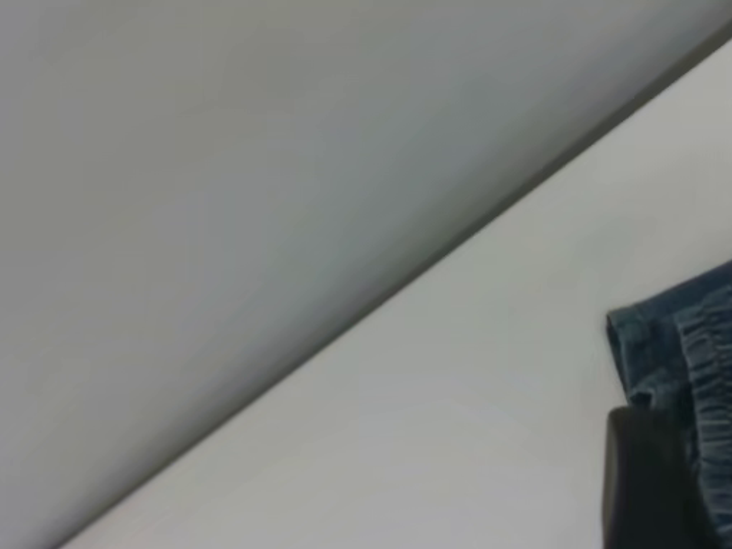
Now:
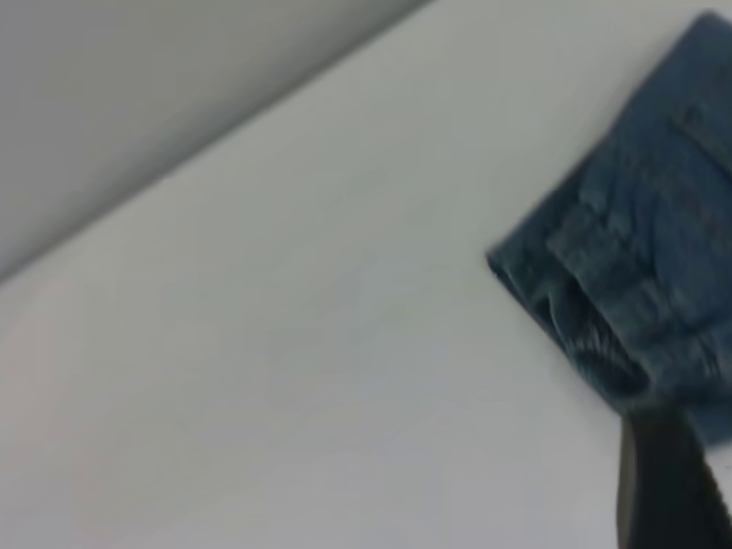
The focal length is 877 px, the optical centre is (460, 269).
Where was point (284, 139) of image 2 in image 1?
[318, 401]
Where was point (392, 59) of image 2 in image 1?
[455, 295]
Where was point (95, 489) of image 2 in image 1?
out of view
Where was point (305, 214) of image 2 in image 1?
[346, 509]
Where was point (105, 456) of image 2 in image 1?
out of view
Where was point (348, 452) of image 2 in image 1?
out of view
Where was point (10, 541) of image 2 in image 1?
out of view
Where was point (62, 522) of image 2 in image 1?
out of view
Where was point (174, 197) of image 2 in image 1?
[180, 474]
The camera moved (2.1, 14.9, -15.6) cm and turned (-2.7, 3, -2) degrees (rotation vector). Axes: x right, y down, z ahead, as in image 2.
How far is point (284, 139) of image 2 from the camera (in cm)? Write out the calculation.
Same point in image 1: (318, 401)
Lens distortion: small
Without the rotation = (318, 401) rotated by (2.7, -3, 2) degrees = (268, 354)
Shift in y = 354 − 139 = 215 px
Pixels from centre = 354 − 269 = 85 px
Depth = (focal length × move down − pixels from centre × move ahead) ÷ shift = (877 × 14.9 − 85 × (-15.6)) ÷ 215 = (13067.3 − (-1326)) ÷ 215 = 14393.3 ÷ 215 = 66.9 cm
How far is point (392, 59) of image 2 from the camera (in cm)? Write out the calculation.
Same point in image 1: (455, 295)
Lens distortion: small
Without the rotation = (455, 295) rotated by (2.7, -3, 2) degrees = (409, 253)
Shift in y = 253 − 59 = 194 px
Pixels from centre = 253 − 269 = -16 px
Depth = (focal length × move down − pixels from centre × move ahead) ÷ shift = (877 × 14.9 − (-16) × (-15.6)) ÷ 194 = (13067.3 − 249.6) ÷ 194 = 12817.7 ÷ 194 = 66.1 cm
